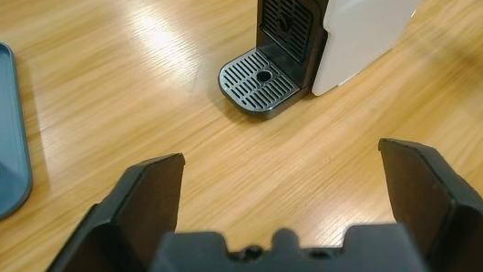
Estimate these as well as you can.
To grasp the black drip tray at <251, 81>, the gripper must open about 8.5 cm.
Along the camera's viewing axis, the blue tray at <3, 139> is 27.8 cm out.
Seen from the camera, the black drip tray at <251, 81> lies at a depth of 32.0 cm.
